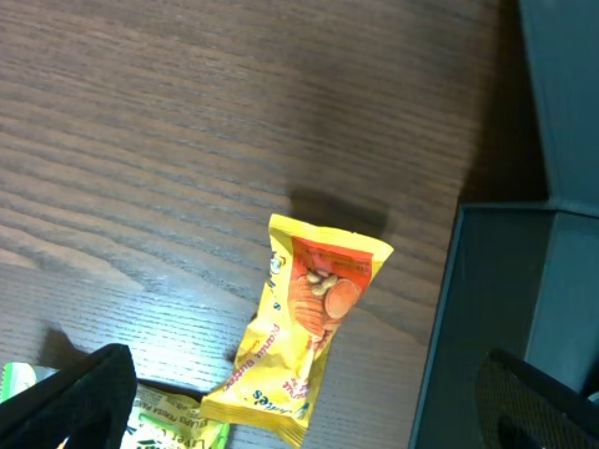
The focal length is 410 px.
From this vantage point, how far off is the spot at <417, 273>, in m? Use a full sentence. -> The z-distance from the camera to the spot at <417, 273> is 0.238 meters.
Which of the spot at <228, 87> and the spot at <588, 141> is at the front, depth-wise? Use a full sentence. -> Between the spot at <228, 87> and the spot at <588, 141>, the one more in the foreground is the spot at <588, 141>.
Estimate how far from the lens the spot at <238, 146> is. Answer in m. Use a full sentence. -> The spot at <238, 146> sits 0.230 meters from the camera.
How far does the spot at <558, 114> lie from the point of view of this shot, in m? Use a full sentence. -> The distance between the camera and the spot at <558, 114> comes out to 0.169 meters.
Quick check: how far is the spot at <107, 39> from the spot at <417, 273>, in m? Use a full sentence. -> Between the spot at <107, 39> and the spot at <417, 273>, the distance is 0.220 meters.
